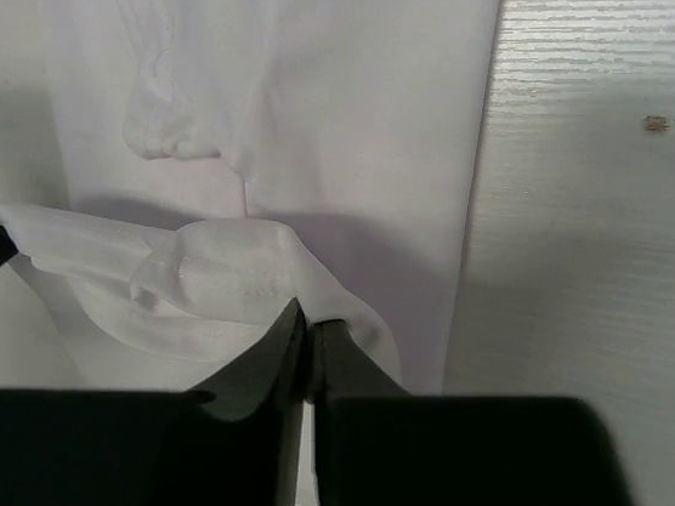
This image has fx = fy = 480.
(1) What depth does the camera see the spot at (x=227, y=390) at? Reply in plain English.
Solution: From the viewpoint of this photo, the spot at (x=227, y=390) is 7.8 cm away.
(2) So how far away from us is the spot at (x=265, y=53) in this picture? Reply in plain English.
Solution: The camera sees the spot at (x=265, y=53) at a depth of 18.7 cm.
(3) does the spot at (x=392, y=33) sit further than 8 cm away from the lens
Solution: Yes.
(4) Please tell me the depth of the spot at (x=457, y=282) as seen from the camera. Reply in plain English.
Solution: The camera sees the spot at (x=457, y=282) at a depth of 17.8 cm.
